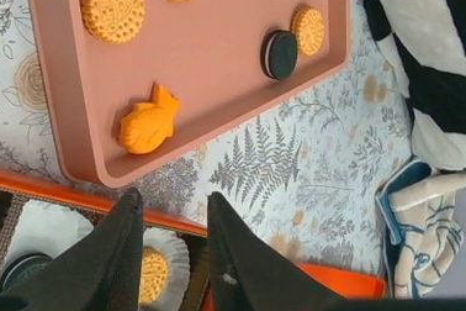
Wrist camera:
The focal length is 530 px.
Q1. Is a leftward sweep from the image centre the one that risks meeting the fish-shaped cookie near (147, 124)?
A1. yes

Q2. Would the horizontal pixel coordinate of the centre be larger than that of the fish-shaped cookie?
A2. yes

